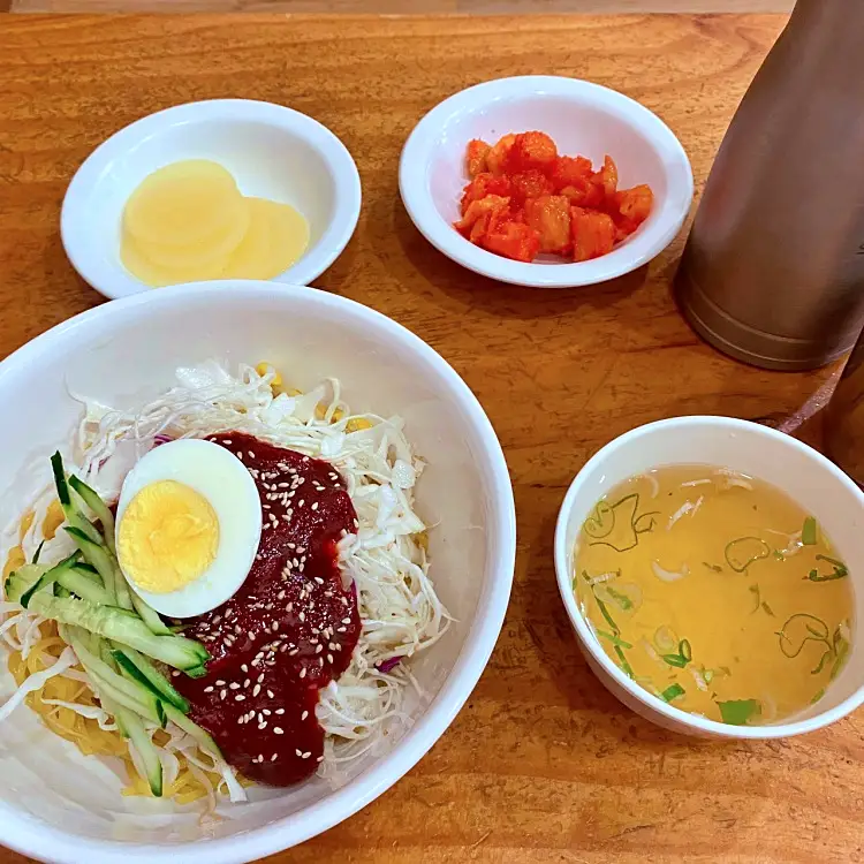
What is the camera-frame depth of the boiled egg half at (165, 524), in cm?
31.4
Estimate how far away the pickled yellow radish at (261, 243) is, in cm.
44.1
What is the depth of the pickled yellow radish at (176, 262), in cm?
42.3
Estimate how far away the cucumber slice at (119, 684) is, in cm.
30.1
